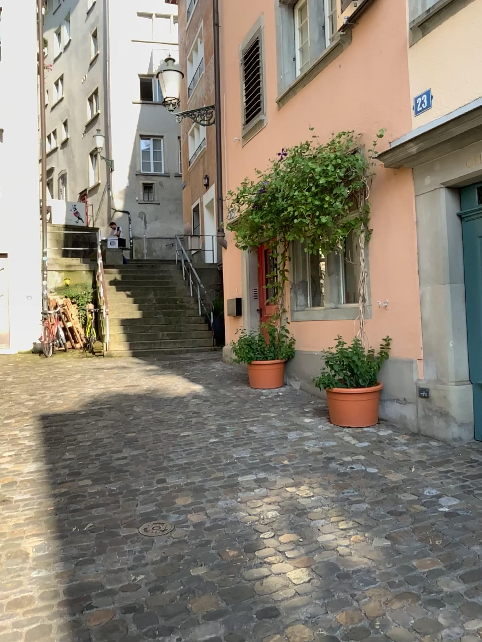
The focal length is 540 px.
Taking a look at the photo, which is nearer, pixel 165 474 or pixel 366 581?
pixel 366 581

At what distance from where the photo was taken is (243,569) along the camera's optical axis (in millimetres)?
2447

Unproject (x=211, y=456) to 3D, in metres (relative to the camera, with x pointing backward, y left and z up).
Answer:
(-4.11, 0.24, -1.05)

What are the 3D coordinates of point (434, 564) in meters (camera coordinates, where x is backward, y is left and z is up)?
(-2.44, -0.87, -1.11)

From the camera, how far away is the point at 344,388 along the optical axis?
4.72m

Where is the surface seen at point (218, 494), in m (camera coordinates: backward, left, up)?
(-3.35, 0.15, -1.09)

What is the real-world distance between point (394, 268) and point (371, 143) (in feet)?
3.79

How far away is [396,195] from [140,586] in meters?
3.71

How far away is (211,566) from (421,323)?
284 centimetres

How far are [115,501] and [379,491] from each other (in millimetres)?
1611

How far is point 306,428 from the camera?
4.82 metres

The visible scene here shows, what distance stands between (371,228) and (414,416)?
173 centimetres

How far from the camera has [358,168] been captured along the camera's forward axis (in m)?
4.87

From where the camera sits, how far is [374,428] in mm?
4727

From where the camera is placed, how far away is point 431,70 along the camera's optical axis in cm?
423

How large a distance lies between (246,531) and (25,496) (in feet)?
5.04

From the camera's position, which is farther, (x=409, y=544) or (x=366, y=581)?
(x=409, y=544)

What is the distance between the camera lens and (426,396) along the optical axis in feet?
14.7

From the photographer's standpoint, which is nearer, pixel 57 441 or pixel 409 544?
pixel 409 544

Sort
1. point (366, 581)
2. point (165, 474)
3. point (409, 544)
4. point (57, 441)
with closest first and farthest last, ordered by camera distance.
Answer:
point (366, 581), point (409, 544), point (165, 474), point (57, 441)

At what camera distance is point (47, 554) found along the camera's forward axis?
2662 mm

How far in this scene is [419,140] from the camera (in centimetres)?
419

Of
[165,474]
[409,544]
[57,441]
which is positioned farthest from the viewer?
[57,441]
